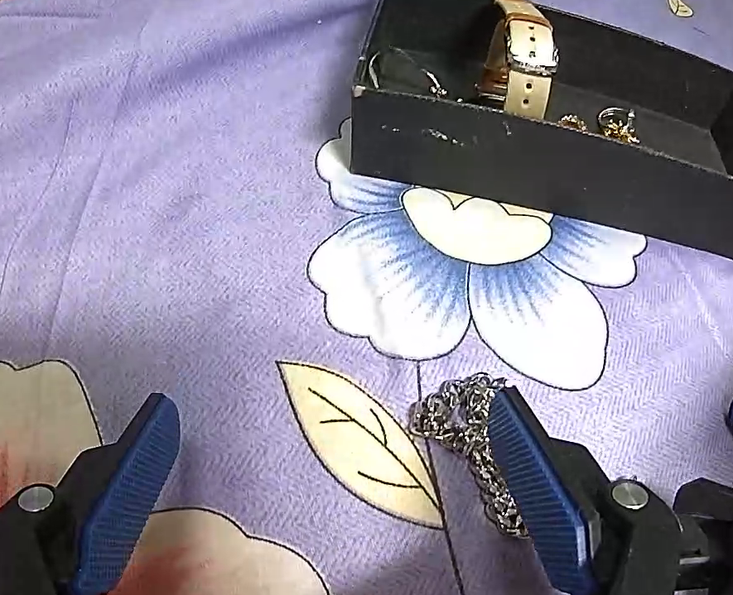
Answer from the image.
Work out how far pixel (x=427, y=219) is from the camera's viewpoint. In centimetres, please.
I'd estimate 18.3 centimetres.
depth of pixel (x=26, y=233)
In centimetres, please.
Pixel (x=26, y=233) sits about 15.3 centimetres away.
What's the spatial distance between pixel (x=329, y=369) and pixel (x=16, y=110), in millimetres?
My estimate is 154 millimetres.
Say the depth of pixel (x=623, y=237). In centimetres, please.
18.7 centimetres.
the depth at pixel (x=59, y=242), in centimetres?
15.5 centimetres or so.
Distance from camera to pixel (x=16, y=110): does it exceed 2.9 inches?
Yes
